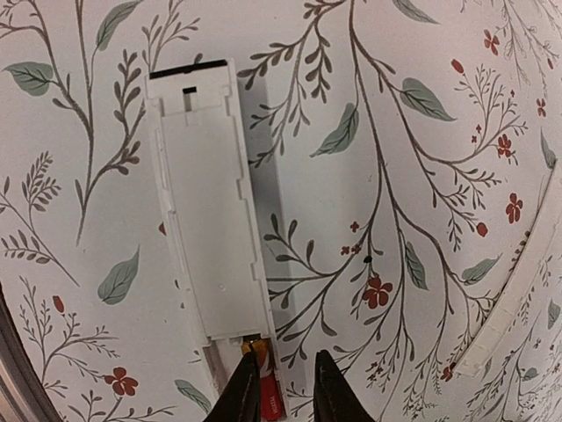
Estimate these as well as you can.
- What is the depth value of the open-backed white remote at column 206, row 238 in inches?
= 3.5
- What is the depth value of the point at column 25, row 275 in inches?
= 4.0
- What is the depth value of the red battery at column 270, row 400 in inches?
= 4.1
- What is the depth value of the point at column 493, row 123 in inches?
= 4.9
- What is the depth value of the point at column 340, row 200 in inches?
= 4.6
- What is the depth value of the point at column 327, row 347 in inches?
= 5.0
